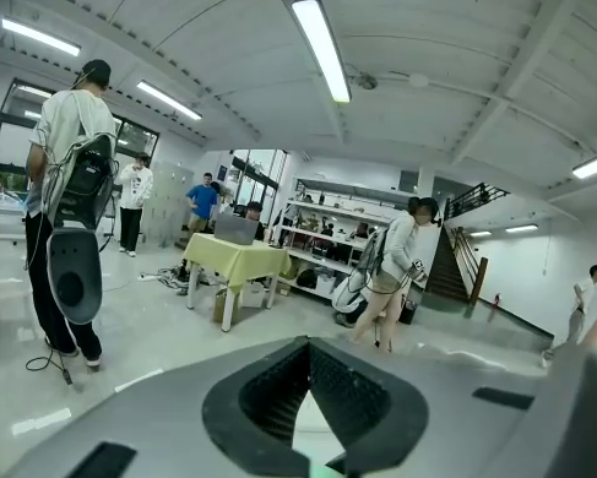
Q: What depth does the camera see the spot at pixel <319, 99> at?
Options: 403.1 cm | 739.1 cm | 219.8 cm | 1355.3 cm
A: 219.8 cm
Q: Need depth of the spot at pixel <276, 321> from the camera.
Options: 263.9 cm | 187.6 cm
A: 187.6 cm
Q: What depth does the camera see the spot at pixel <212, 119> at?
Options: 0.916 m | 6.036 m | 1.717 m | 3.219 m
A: 3.219 m
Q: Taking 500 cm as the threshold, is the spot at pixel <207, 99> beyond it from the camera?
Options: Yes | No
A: No
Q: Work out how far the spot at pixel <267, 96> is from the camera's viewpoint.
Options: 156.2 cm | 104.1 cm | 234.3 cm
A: 234.3 cm
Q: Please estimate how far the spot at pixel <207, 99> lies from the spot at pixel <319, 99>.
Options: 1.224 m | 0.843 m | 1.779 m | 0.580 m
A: 1.779 m
